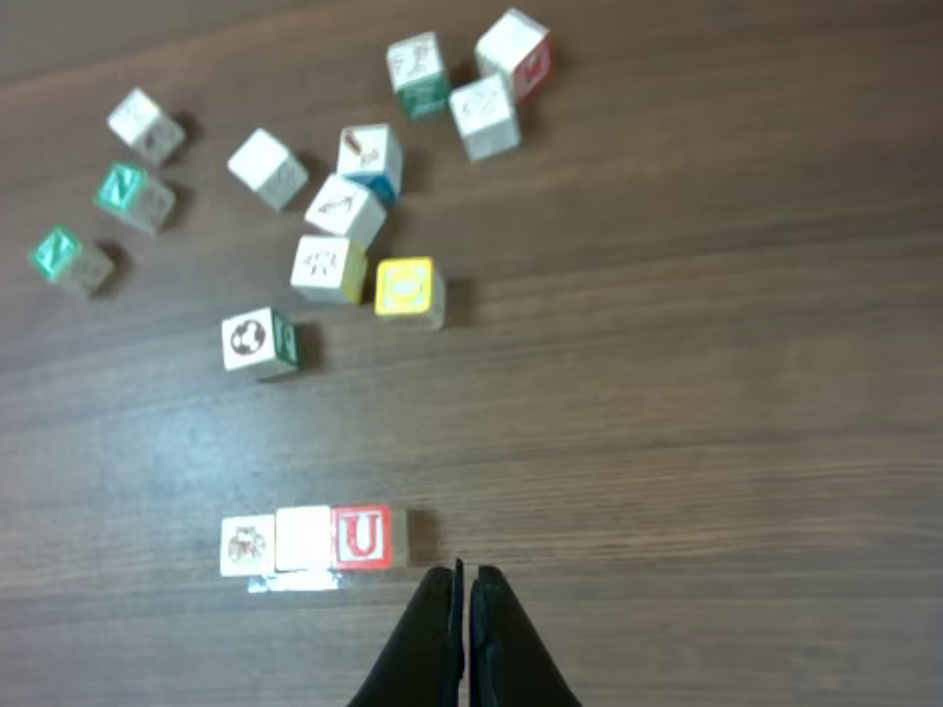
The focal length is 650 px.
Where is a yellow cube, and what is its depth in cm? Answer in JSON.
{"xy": [411, 283], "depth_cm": 34.2}
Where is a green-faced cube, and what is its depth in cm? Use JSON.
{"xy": [135, 197], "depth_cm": 40.4}
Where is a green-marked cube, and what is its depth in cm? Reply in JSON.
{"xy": [419, 73], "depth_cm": 37.8}
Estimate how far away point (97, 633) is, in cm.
36.1
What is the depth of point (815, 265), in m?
0.330
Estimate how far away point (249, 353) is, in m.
0.353
